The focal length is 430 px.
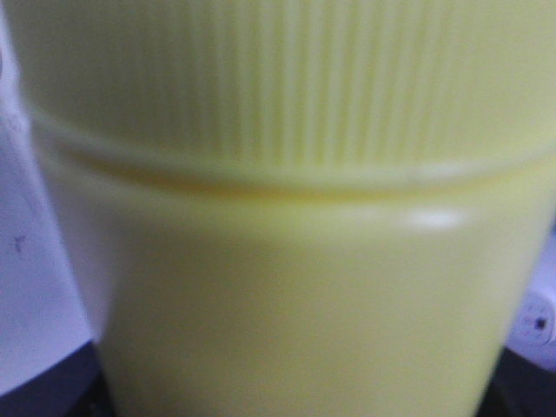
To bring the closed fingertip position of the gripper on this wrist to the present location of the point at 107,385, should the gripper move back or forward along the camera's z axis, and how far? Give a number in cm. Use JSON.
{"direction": "back", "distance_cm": 6.7}

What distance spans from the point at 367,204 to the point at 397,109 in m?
0.011

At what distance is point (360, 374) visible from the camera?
0.141 ft

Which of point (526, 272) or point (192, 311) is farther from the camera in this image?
point (526, 272)

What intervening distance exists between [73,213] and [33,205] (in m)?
0.213

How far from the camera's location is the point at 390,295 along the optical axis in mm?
44

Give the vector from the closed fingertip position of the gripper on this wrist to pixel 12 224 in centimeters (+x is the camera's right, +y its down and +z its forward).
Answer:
(-14.3, -1.8, 11.3)

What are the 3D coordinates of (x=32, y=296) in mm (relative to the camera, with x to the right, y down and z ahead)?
(-137, 56, 244)

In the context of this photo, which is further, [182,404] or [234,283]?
[182,404]

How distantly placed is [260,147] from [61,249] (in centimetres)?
24.7

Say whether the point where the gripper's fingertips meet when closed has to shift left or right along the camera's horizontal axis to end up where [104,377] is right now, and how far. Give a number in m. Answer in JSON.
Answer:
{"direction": "left", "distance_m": 0.022}

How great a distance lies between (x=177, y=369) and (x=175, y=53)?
3.1 centimetres

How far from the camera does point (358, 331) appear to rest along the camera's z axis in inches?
1.67

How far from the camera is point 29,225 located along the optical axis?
23.7 cm

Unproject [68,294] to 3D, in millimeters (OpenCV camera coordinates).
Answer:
(-126, 59, 262)

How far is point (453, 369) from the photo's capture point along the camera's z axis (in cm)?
4.6

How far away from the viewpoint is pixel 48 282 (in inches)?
9.87

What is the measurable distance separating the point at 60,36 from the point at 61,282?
24.0 centimetres

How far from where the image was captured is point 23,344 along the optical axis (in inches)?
9.55

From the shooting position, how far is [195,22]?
1.62 inches

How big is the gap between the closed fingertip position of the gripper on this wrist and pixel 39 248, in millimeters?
186

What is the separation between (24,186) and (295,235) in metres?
0.235

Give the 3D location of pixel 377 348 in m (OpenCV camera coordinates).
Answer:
(0.010, 0.015, 0.043)

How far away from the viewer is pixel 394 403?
0.208 feet

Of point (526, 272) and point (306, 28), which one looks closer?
point (306, 28)
